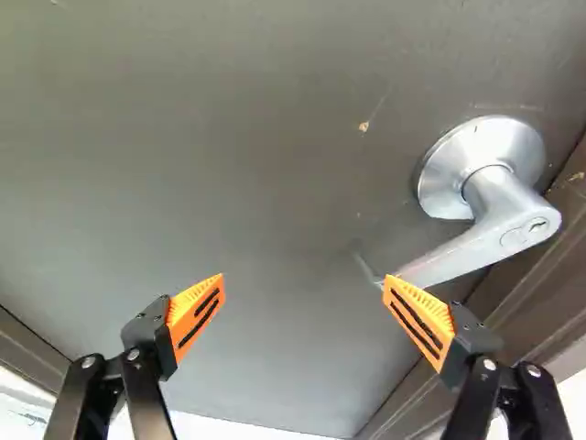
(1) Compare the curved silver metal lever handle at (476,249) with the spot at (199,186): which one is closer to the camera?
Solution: the curved silver metal lever handle at (476,249)
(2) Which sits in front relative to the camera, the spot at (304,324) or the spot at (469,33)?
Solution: the spot at (469,33)
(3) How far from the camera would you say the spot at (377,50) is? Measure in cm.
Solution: 14 cm
